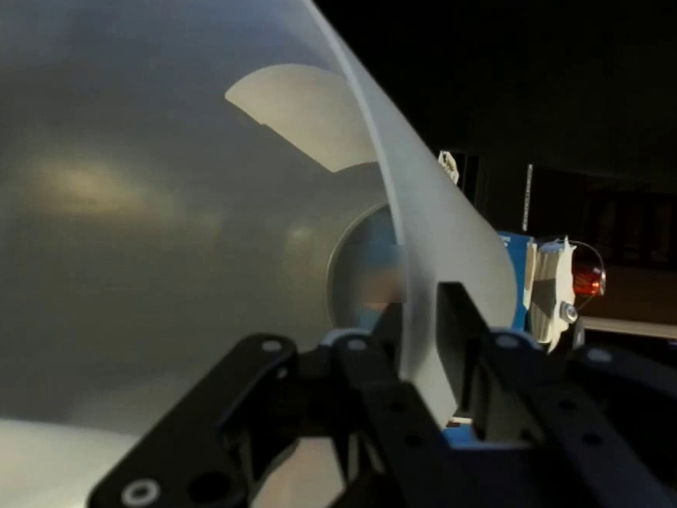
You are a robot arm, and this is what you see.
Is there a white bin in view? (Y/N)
Y
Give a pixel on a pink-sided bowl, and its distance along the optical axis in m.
There isn't a pink-sided bowl in this view.
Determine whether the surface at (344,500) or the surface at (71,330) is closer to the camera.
the surface at (344,500)
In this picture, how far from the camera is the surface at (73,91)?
approximately 0.23m
